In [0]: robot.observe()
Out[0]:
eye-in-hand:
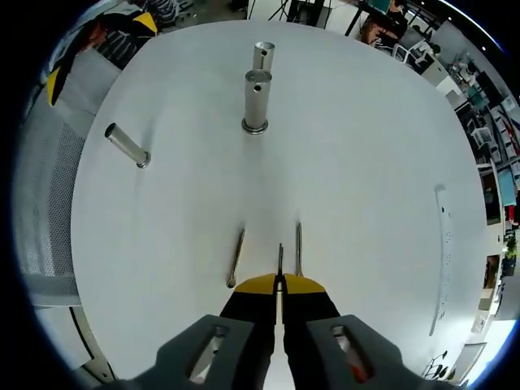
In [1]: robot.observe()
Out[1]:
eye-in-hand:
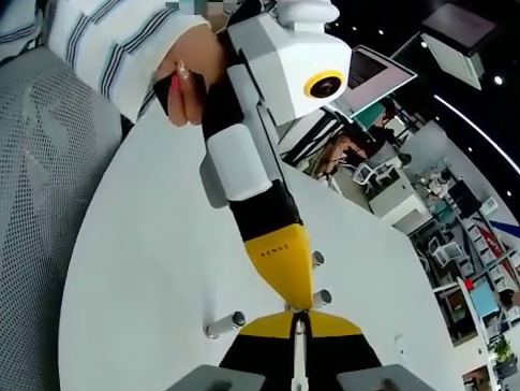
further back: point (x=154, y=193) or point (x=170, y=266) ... point (x=154, y=193)
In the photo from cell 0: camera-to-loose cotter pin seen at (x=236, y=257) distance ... 13.4 cm
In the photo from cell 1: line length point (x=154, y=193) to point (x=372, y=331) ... 44.1 cm
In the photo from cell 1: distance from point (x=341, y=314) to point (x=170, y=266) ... 28.3 cm
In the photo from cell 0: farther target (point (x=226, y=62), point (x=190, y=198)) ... point (x=226, y=62)
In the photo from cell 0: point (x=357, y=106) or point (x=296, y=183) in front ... point (x=296, y=183)
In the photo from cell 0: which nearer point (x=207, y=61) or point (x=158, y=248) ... point (x=158, y=248)
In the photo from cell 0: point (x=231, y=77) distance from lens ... 17.8 cm
